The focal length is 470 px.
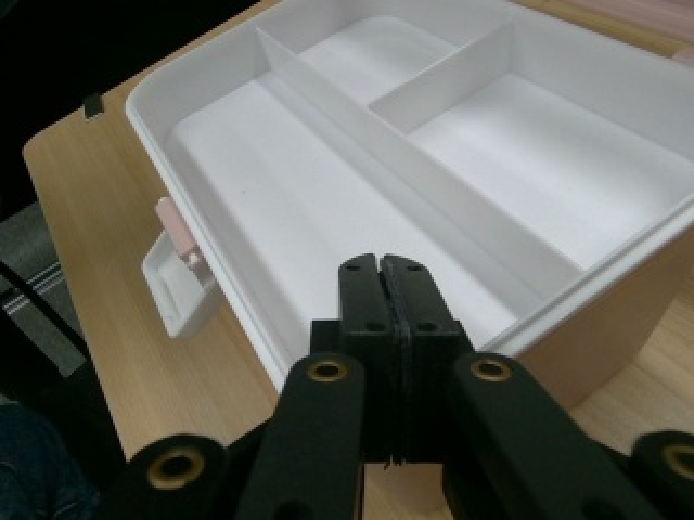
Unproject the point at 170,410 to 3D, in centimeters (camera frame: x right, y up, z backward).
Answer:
(-10.1, -8.6, -26.6)

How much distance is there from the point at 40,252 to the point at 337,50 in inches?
56.85

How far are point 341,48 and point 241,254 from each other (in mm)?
145

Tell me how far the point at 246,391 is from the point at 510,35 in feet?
0.732

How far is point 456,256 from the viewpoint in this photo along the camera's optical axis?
0.575 feet

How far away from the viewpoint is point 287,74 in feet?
0.796

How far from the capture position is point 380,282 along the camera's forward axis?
0.099 meters

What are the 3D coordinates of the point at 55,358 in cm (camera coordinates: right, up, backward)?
(-69.0, -23.3, -109.2)

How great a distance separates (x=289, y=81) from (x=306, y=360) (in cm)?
20.5

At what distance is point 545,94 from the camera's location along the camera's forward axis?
8.27 inches

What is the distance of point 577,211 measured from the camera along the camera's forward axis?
17.3 centimetres

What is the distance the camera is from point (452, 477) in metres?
0.075

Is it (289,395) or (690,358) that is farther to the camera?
(690,358)

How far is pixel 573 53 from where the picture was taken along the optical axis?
0.191 metres

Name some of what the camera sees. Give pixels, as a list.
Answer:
- white latch [174,284]
- white tray [445,161]

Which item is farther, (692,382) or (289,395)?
(692,382)

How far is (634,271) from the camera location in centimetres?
9.9

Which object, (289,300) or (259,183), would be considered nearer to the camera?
(289,300)
